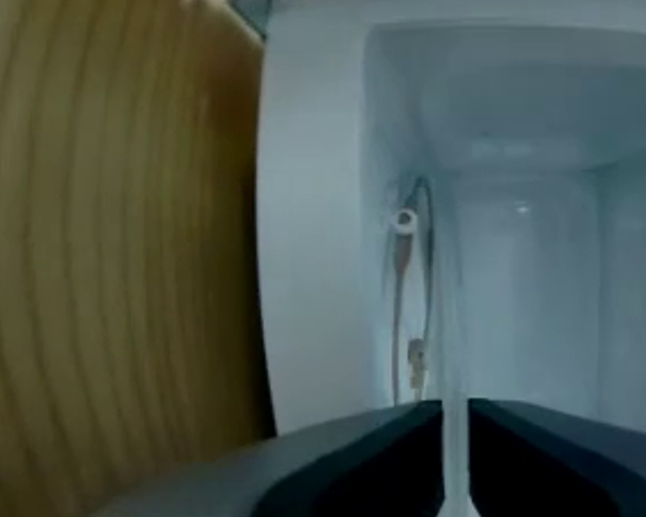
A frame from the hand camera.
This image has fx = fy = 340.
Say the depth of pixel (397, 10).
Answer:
approximately 0.078 metres
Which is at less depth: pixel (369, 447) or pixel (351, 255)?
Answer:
pixel (369, 447)
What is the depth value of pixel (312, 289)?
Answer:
approximately 0.106 metres
